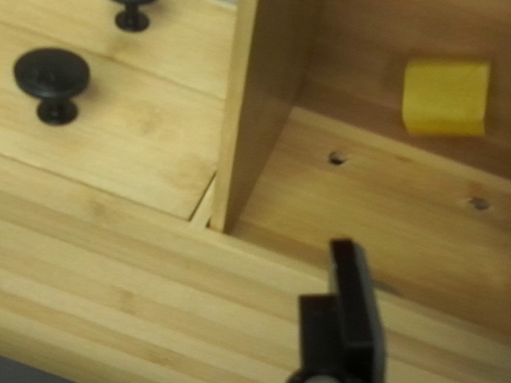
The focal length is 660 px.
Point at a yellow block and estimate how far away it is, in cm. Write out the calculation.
Location: (445, 82)
Opposite edges: (403, 95), (486, 100)
Apparent size = sqrt((486 - 403)^2 + (100 - 95)^2) = 83 px
Physical size ≈ 4.1 cm
Distance from the camera = focal length * physical size / apparent size = 660 * 4.1 / 83 = 32.6 cm
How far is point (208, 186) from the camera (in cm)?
28.4
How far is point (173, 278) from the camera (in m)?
0.299
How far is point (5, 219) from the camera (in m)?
0.300
